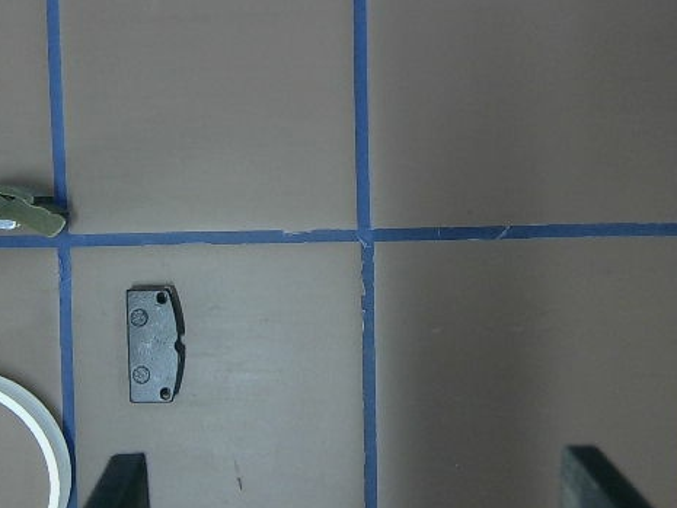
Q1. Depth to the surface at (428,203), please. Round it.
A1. Roughly 0.51m.

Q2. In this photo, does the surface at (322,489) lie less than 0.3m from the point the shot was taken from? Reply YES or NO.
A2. NO.

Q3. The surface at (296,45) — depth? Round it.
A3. Roughly 0.51m.

